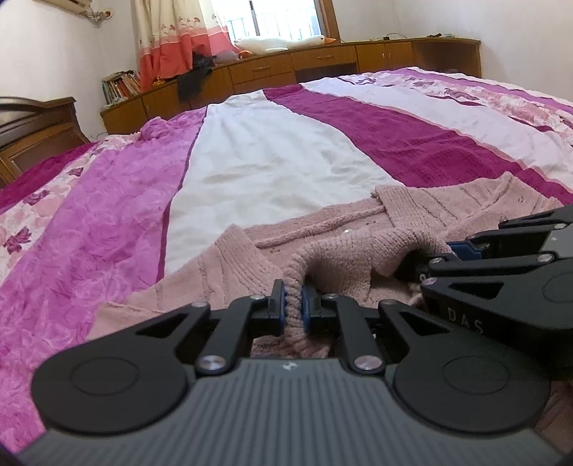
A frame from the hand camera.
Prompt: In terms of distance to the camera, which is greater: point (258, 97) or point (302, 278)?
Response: point (258, 97)

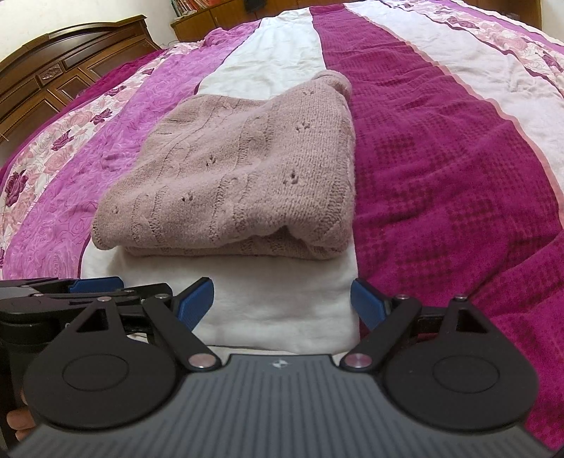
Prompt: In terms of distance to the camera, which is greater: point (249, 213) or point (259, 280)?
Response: point (259, 280)

